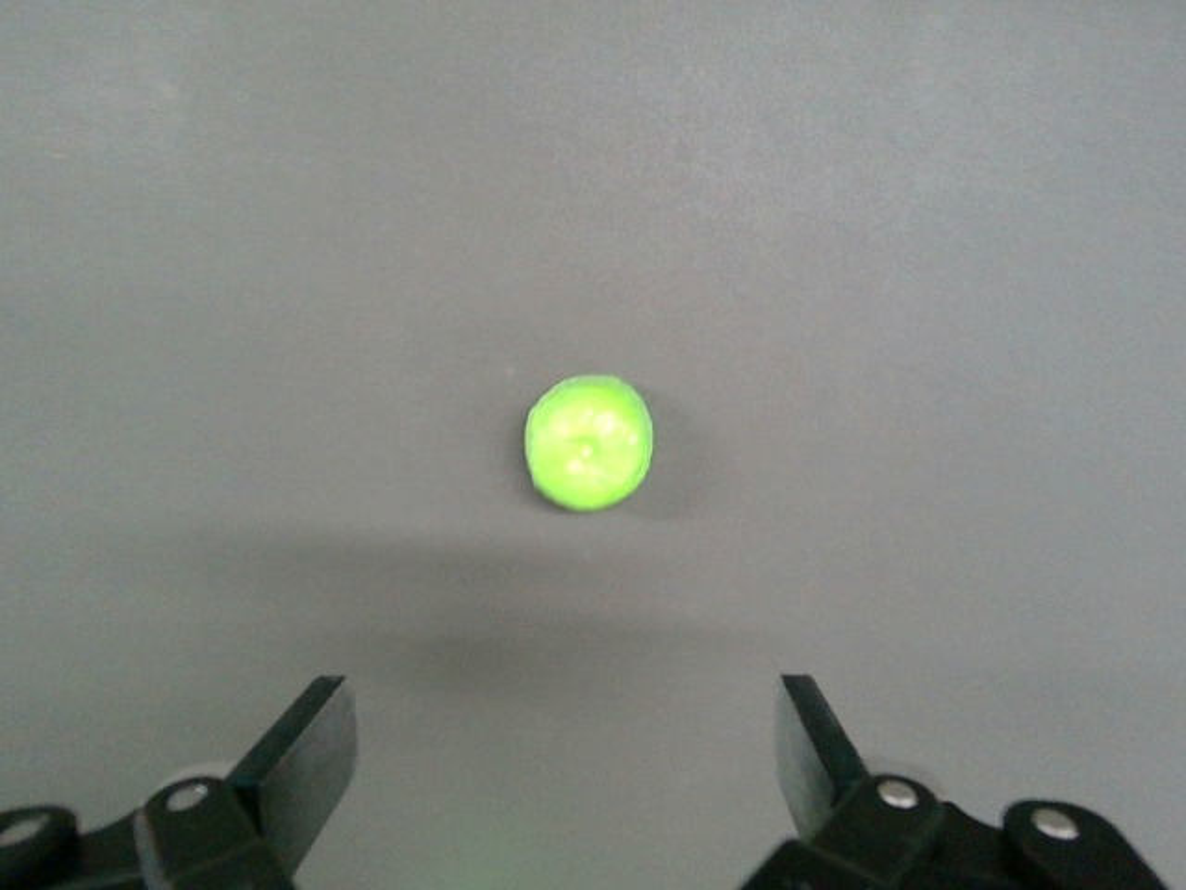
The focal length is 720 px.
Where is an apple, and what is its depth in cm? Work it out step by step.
Pixel: (590, 445)
Endpoints: (589, 375), (589, 510)
Size in pixels = 510 - 375 = 135 px
Physical size ~ 7.3 cm
Depth = focal length * physical size / size in pixels = 720 * 7.3 / 135 = 38.9 cm
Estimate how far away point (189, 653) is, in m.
0.465
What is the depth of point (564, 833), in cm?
48.1
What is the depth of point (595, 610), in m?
0.456
